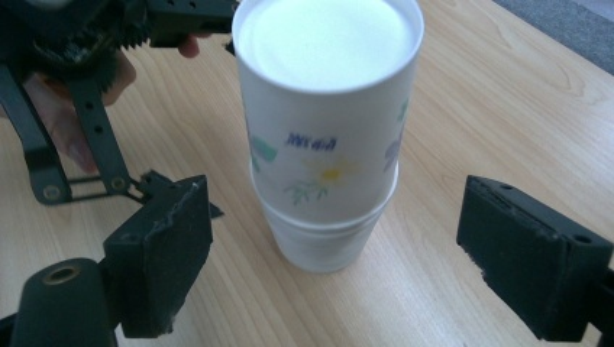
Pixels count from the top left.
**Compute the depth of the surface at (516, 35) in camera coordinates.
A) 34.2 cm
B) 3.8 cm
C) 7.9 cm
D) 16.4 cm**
A

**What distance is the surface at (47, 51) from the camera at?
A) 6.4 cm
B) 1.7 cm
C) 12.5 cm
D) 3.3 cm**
C

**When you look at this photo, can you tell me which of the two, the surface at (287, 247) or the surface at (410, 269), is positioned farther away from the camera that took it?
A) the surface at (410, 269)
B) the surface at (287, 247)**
A

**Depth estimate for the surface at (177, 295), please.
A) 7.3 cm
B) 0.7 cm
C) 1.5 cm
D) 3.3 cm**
A

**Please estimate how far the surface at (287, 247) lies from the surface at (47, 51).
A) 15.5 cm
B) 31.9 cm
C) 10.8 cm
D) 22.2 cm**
A

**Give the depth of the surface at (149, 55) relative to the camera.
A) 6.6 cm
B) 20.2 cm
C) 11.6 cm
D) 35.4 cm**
D

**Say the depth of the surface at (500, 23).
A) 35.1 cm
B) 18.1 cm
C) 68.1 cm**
A

